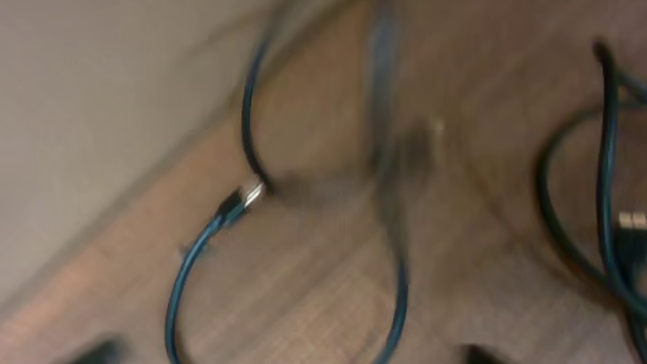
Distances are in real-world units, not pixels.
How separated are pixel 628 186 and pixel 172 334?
0.28 m

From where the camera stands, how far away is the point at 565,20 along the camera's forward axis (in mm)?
338

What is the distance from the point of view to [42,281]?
0.899ft

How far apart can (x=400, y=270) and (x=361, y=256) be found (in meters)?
0.02

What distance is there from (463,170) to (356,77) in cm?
10.1

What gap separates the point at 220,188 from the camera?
0.30 m

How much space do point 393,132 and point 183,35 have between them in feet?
0.48

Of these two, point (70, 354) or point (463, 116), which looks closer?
point (70, 354)

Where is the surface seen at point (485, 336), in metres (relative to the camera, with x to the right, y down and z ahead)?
(0.087, 0.084, 0.246)

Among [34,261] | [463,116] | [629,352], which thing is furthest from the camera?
[463,116]

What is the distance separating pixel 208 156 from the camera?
30.8cm

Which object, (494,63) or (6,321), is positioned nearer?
(6,321)

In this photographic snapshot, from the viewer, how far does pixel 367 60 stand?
1.095ft

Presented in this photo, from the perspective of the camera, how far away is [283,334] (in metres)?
0.25

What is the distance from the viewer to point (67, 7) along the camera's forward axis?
0.20 m

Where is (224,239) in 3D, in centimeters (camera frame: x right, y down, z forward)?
(-6.3, 3.7, 28.0)

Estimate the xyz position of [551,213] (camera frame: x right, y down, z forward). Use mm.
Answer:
(134, 19, 272)

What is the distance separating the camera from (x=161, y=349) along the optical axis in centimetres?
25.3

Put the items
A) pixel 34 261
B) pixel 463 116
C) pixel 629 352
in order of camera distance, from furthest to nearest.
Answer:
pixel 463 116, pixel 34 261, pixel 629 352

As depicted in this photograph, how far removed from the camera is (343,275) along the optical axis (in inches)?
10.46

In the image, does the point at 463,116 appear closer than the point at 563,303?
No

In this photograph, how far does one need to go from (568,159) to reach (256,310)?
8.39 inches

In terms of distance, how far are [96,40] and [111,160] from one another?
0.257 feet
